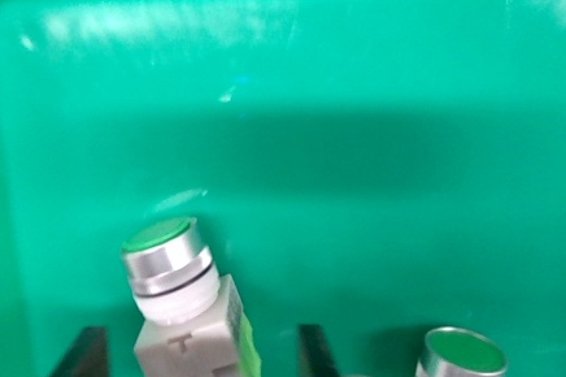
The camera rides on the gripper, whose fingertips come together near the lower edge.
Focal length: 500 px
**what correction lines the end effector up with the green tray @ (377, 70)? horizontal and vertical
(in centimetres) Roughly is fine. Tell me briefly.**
Approximately 6 centimetres to the right and 10 centimetres up.

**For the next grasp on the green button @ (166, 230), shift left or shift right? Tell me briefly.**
It's left for the green button @ (166, 230).

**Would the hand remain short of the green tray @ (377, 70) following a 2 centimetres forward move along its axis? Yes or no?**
No

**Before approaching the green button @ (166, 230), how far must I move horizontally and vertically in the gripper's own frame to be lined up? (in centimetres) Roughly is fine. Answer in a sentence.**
It's 1 centimetre to the left and 5 centimetres up in the gripper's frame.

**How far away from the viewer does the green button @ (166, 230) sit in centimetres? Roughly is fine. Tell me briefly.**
Looks like 17 centimetres.

